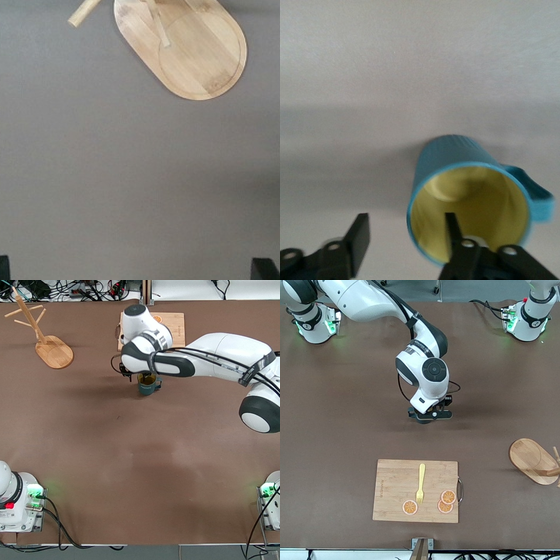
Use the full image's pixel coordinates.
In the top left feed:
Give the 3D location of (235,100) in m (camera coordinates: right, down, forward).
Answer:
(0.144, -0.060, 0.611)

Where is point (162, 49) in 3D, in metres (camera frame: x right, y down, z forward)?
(0.033, -0.133, 0.593)

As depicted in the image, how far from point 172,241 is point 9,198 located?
0.27m

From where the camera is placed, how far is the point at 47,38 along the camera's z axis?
0.60 m

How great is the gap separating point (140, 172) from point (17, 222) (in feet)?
0.70

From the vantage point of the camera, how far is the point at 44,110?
62.3cm

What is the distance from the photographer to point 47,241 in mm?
663

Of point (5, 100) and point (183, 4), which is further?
point (5, 100)

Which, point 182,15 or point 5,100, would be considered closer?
point 182,15

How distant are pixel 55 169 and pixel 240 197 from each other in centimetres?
29.3

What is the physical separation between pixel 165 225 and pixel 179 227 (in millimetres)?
22

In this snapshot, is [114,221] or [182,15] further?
[114,221]

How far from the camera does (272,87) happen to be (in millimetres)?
605

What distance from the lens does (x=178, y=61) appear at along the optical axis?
595 millimetres

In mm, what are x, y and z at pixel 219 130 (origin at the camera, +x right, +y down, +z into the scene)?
(121, -16, 620)

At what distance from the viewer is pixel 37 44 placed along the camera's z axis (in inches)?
23.84

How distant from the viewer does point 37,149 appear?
63.5cm

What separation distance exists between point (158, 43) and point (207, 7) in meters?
0.09

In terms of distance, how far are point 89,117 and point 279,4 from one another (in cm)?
32.8

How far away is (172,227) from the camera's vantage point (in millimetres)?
652

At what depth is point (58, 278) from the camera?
2.213ft
